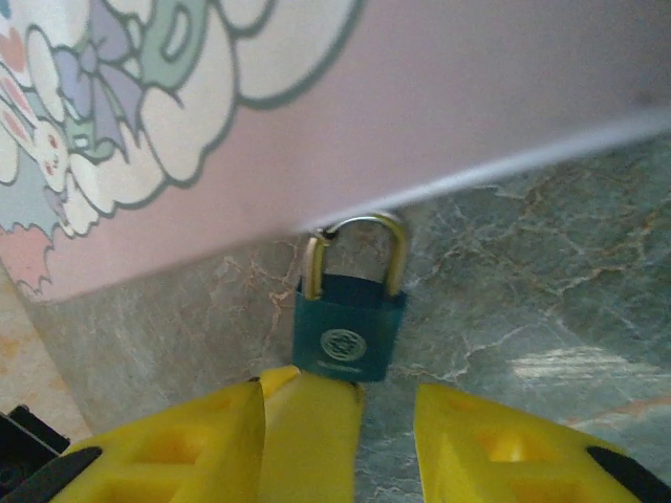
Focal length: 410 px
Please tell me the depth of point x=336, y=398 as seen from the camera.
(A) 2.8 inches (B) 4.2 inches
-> B
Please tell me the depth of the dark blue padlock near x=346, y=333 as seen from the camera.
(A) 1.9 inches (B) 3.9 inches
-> B
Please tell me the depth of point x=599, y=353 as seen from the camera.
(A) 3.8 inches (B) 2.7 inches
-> A
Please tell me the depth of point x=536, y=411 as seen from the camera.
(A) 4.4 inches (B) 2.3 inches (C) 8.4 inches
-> A
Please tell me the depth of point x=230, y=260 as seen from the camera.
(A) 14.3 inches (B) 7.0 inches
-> B
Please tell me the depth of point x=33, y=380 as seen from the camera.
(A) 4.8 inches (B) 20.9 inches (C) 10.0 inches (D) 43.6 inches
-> B
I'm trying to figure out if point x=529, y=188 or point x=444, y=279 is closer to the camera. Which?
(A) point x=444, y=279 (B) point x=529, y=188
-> B
